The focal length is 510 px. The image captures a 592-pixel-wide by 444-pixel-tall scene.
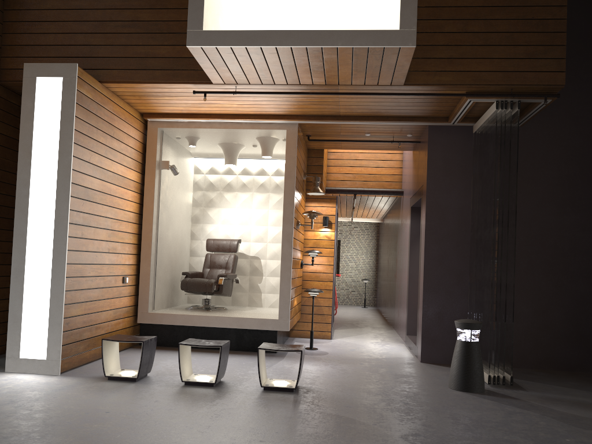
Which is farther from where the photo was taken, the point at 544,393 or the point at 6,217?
the point at 6,217

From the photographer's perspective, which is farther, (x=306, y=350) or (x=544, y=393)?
(x=306, y=350)

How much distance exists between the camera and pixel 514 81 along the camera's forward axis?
5.16 metres

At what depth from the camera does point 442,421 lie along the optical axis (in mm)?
3999

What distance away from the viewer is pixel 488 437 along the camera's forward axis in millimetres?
3652

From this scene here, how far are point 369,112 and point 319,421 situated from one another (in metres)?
3.87

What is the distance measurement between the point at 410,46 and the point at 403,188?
5.05 meters

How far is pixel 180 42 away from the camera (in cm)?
551

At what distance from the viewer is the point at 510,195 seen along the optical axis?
5.53m

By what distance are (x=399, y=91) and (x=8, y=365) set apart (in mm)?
4856

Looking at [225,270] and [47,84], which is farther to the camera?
[225,270]

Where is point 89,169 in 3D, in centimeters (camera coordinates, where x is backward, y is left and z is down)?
(-543, 218, -83)

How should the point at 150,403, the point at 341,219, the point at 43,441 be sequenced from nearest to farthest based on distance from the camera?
the point at 43,441 → the point at 150,403 → the point at 341,219

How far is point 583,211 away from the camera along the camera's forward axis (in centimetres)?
639

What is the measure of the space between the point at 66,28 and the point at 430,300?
5319 mm

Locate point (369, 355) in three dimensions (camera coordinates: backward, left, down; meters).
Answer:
(-6.89, -0.98, 1.45)

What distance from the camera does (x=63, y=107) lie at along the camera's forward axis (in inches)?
200

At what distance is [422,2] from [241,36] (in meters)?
2.06

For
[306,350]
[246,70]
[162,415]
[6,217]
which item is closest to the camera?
[162,415]

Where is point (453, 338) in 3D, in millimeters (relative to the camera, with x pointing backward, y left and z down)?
(-6482, -1994, 1151)

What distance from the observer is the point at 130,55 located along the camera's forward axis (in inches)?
219

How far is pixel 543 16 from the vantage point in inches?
203

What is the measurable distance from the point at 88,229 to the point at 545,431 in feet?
15.3
